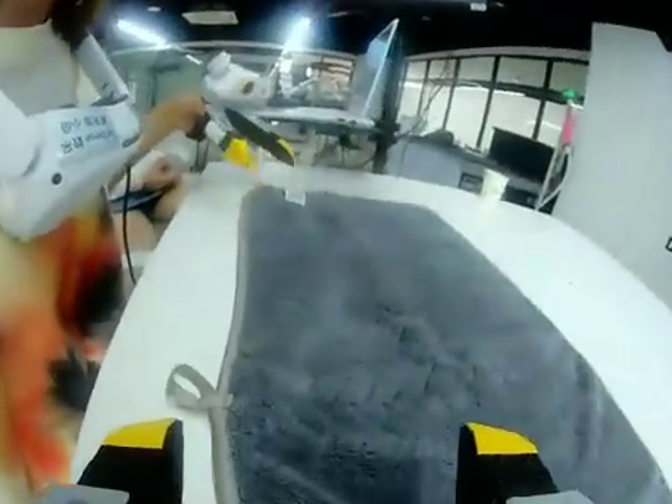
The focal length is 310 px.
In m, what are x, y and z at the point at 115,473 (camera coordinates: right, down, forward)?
(-0.061, 0.061, 0.054)

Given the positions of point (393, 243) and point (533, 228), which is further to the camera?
point (533, 228)

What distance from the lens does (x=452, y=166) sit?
7.267ft

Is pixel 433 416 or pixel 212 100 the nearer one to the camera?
pixel 433 416

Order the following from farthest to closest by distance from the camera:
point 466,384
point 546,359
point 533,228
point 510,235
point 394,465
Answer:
1. point 533,228
2. point 510,235
3. point 546,359
4. point 466,384
5. point 394,465

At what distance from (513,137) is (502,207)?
3198 millimetres

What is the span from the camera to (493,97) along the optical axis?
145.43 inches

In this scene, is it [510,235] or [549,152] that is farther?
[549,152]

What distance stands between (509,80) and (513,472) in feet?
15.54

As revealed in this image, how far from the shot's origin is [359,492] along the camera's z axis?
4.67 inches

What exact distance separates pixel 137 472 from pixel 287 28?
5882 mm

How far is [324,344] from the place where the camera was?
0.21 m

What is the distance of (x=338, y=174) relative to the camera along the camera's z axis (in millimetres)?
706

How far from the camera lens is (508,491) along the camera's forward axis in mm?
55

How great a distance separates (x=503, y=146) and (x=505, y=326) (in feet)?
12.87

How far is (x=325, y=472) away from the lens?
127 mm

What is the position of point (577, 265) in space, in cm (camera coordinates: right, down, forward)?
(53.0, 1.1, 53.3)

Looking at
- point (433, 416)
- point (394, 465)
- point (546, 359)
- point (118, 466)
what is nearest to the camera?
point (118, 466)

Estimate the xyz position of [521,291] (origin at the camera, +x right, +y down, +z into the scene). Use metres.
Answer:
(0.237, 0.044, 0.345)

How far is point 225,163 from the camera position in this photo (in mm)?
655

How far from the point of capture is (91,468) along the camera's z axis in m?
0.05

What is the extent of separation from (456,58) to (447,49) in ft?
0.68

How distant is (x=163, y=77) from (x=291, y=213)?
5.77m
